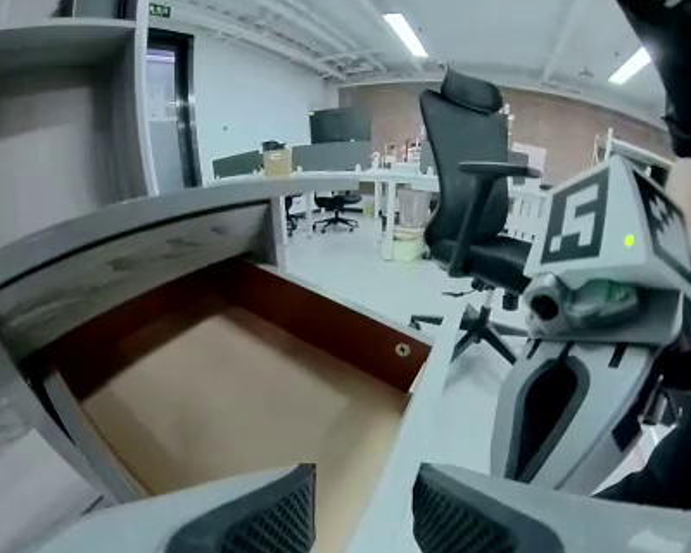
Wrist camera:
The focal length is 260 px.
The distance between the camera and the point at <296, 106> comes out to 166.0 inches.
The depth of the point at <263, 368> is 6.4 inches.
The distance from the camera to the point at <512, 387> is 5.5 inches.
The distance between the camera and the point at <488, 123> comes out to 41.3 inches.
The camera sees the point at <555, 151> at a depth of 141.7 inches.
